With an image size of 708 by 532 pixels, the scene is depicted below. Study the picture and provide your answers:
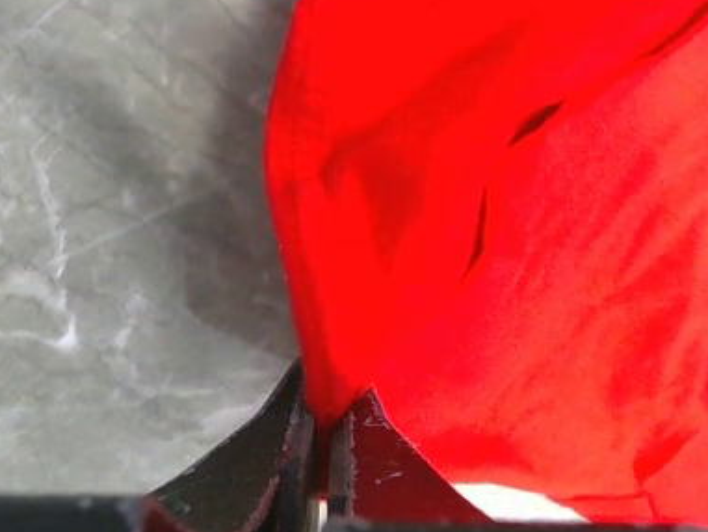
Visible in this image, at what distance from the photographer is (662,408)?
247mm

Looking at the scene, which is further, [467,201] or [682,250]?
[682,250]

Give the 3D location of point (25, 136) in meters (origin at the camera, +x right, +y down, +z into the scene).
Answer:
(-0.063, -0.025, 0.140)

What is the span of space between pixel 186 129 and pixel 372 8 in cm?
4.6

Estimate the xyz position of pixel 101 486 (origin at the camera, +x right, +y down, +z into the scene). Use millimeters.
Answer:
(-67, 58, 190)

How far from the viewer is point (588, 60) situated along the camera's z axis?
0.560 feet

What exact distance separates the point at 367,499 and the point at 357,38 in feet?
0.349

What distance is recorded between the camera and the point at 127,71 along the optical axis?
14.2 cm

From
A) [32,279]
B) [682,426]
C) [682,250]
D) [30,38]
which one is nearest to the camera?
[30,38]

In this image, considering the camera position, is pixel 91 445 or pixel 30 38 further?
pixel 91 445

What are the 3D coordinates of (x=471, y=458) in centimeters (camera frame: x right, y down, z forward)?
(3.8, 6.2, 23.3)

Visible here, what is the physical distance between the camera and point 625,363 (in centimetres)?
23.8

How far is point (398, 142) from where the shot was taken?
16.7cm

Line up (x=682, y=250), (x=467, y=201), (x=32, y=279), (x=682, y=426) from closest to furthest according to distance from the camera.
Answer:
(x=32, y=279) → (x=467, y=201) → (x=682, y=250) → (x=682, y=426)

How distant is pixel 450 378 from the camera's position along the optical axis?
21.2 cm

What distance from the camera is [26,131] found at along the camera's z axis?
14.0cm

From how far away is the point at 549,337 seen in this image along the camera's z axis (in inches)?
8.77

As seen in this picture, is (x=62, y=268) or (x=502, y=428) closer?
(x=62, y=268)

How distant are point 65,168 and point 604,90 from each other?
0.415 feet

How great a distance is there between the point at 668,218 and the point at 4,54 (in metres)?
0.179

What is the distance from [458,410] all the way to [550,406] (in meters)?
0.039

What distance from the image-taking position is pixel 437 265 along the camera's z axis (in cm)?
18.0

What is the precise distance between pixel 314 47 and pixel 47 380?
97mm
